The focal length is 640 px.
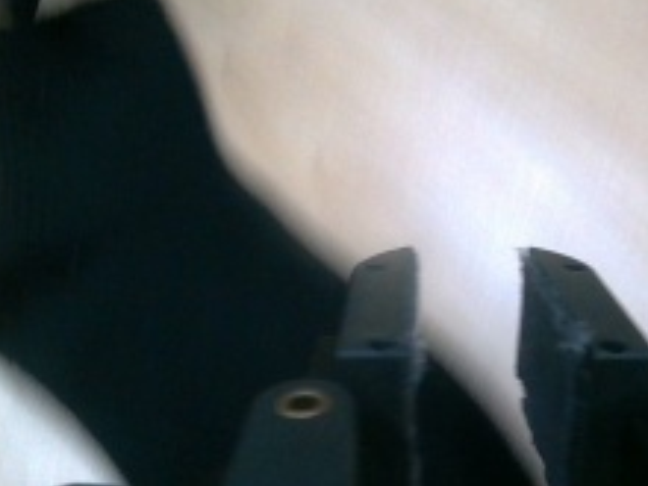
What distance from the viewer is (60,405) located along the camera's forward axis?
171 millimetres

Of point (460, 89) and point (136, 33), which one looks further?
point (136, 33)

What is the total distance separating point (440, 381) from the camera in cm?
15.8

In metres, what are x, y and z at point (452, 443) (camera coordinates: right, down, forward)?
(0.030, 0.046, 0.143)

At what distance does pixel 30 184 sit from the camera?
20.0 cm

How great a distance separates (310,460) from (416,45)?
190 mm

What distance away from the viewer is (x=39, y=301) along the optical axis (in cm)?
18.8

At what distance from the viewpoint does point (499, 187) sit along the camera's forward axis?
0.188 metres

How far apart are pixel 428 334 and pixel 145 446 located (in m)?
0.075

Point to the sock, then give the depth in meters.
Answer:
(104,290), 0.186 meters

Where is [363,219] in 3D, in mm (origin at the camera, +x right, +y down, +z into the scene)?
(12, -7, 189)

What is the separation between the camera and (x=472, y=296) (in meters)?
0.170

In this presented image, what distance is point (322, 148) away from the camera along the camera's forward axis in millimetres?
206

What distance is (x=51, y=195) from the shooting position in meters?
0.196

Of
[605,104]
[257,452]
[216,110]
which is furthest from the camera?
[216,110]

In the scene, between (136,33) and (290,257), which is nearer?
(290,257)

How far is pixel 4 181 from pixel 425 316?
134 millimetres

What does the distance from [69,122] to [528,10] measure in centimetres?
15.9
